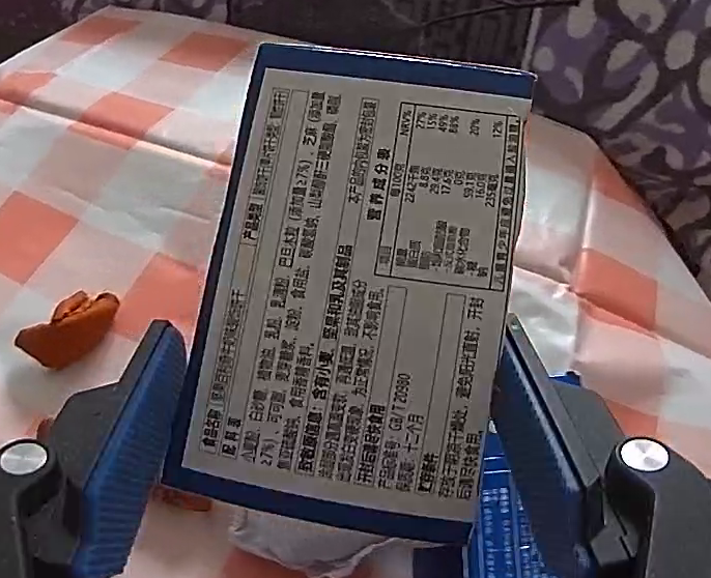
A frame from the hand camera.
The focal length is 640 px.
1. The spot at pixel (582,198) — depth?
~40.2 centimetres
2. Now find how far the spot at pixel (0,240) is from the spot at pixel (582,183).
~37.7 centimetres
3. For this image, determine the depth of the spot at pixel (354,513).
~10.5 centimetres
